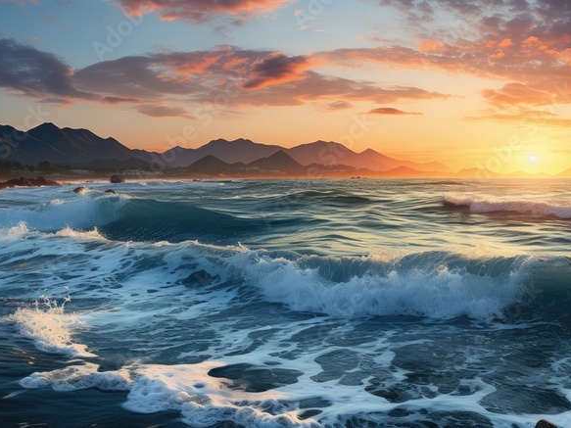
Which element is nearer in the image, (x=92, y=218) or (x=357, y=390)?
(x=357, y=390)

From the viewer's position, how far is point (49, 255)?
17307 millimetres

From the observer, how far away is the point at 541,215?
29.6m

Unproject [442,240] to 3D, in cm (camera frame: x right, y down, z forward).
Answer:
(570, 97, 2007)

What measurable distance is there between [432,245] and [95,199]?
2238cm

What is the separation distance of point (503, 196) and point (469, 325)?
1740 inches

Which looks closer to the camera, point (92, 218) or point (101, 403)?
point (101, 403)

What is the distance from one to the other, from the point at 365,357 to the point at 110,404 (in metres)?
3.92

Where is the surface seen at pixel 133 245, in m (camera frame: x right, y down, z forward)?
(-5.22, 1.08, 18.11)

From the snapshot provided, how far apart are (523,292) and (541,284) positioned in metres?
0.57

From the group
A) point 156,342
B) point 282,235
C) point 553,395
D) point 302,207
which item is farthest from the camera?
point 302,207

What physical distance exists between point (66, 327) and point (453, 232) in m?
17.5

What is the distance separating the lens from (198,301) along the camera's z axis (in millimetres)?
12173

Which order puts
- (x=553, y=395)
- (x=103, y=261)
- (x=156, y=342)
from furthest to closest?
(x=103, y=261) > (x=156, y=342) > (x=553, y=395)

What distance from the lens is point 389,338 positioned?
9320 millimetres

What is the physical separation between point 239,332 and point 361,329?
224 cm

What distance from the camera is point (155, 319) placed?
10.3 meters

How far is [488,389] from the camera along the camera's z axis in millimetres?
6929

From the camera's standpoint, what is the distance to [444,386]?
22.9 feet

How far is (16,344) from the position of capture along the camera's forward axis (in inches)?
315

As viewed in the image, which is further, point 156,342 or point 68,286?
point 68,286

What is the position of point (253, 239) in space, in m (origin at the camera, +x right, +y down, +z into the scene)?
(-1.36, 1.05, 22.13)

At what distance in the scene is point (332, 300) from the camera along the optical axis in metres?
11.5
